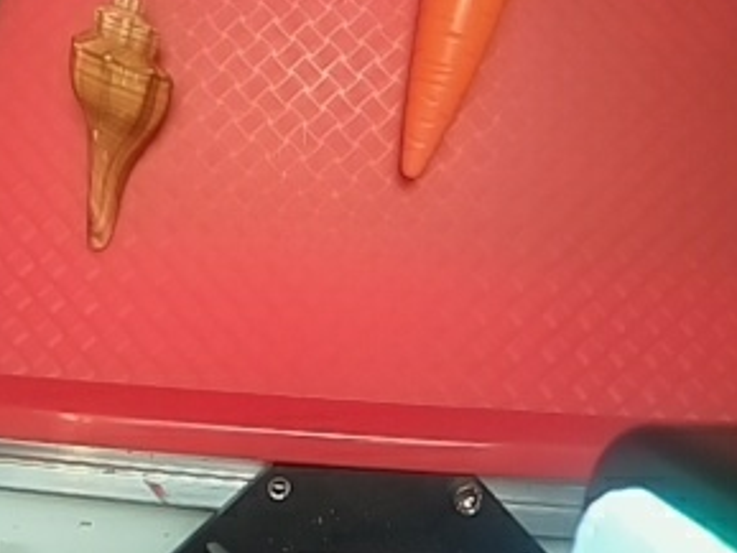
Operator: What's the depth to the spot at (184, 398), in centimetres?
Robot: ~28.0 cm
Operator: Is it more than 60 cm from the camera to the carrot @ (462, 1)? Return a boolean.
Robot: false
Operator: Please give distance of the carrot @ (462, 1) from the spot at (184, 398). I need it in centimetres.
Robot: ~16.1 cm
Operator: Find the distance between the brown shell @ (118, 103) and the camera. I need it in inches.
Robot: ~10.2 in
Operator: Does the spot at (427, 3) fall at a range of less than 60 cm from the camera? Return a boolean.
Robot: true
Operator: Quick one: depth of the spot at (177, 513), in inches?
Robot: ~11.2 in
